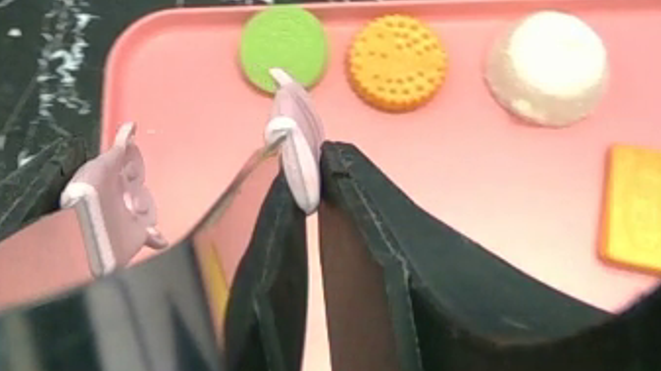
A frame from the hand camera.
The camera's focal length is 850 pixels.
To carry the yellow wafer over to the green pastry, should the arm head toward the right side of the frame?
no
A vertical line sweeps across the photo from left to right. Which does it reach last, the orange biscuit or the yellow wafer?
the yellow wafer
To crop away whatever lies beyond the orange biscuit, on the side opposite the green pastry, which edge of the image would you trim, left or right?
right
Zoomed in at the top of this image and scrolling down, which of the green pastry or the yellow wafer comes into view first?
the green pastry
